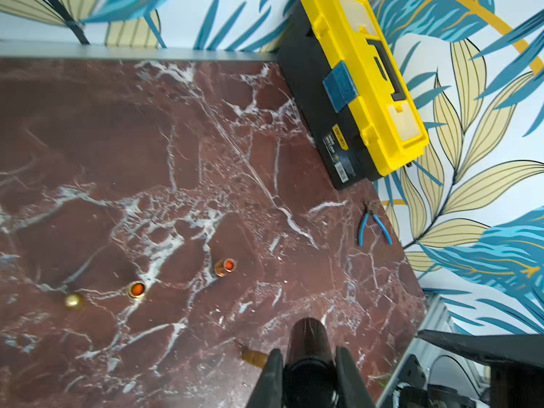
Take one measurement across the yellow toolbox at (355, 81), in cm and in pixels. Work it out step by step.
True size ~ 22.4 cm
Opposite edges: (299, 107), (396, 64)
Apparent size = sqrt((396 - 299)**2 + (107 - 64)**2) = 106 px
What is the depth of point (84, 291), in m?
0.28
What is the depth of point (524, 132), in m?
0.48
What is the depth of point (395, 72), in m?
0.52
